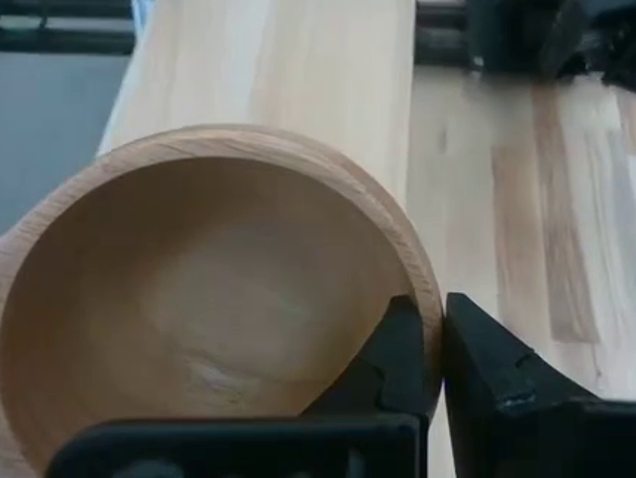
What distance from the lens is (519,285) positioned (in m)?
0.396

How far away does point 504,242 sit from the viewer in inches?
16.31

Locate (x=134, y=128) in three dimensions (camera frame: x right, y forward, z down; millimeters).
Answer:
(-117, 323, -71)

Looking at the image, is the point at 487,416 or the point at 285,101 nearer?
the point at 487,416

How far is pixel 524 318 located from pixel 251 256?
322 millimetres

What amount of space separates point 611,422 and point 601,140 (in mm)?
494

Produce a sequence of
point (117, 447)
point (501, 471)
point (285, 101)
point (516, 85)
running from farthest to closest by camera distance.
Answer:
point (516, 85)
point (285, 101)
point (501, 471)
point (117, 447)

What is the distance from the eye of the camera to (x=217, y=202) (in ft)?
0.401

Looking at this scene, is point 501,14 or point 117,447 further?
point 501,14

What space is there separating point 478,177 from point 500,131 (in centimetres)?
6.0

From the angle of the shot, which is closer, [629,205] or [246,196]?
[246,196]

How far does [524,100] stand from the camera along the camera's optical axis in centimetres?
47.3

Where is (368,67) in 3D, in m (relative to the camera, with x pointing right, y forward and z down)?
(0.035, 0.324, -0.117)

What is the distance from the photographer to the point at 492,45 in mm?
473

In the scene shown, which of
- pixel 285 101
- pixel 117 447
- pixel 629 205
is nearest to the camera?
pixel 117 447

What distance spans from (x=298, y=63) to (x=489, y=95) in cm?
24.4

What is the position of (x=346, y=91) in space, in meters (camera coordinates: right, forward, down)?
(0.019, 0.317, -0.098)

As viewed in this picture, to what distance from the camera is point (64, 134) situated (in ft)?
5.082

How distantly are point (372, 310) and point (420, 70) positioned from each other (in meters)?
0.437

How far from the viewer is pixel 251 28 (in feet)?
1.148

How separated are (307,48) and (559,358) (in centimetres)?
30.8

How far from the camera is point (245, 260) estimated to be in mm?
133

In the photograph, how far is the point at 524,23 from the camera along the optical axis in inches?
17.93
